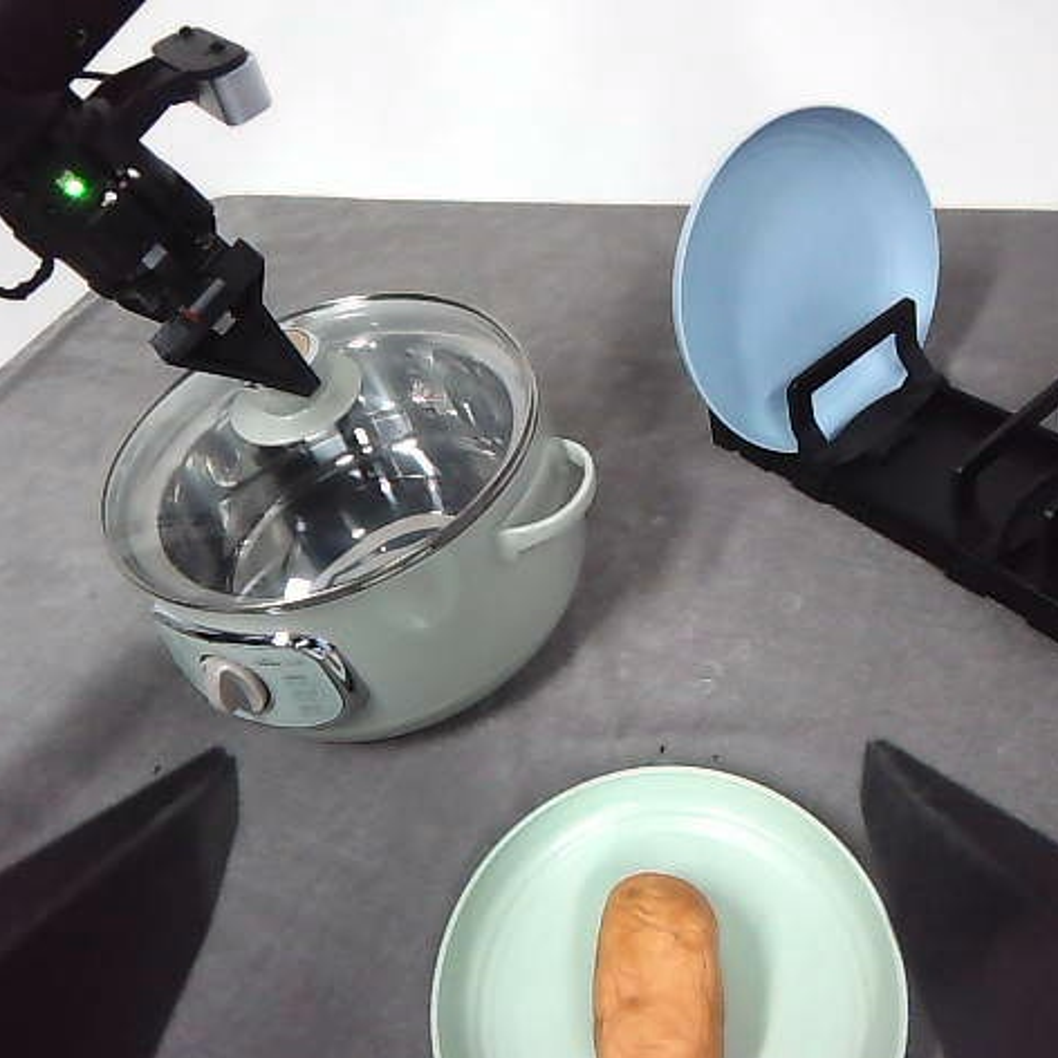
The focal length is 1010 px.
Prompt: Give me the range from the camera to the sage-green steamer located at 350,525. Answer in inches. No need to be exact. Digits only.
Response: 26

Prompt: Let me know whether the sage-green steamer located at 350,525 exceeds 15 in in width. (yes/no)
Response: no

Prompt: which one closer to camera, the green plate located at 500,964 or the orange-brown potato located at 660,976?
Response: orange-brown potato

